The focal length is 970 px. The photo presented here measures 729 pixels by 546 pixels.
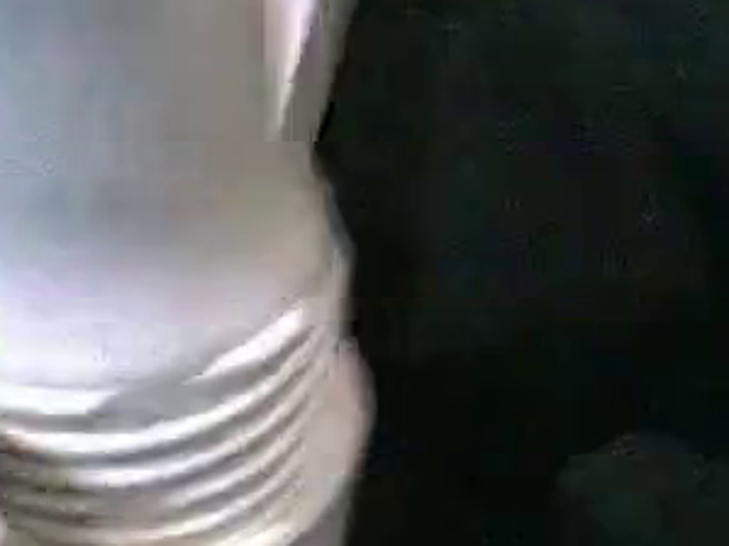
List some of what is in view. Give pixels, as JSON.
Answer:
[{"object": "leg", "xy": [142, 461]}]

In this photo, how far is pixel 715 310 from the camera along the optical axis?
218mm

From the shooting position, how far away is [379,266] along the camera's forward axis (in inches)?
8.85

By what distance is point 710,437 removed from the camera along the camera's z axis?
0.192m

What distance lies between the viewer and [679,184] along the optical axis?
0.249 m

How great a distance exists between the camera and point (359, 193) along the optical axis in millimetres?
243
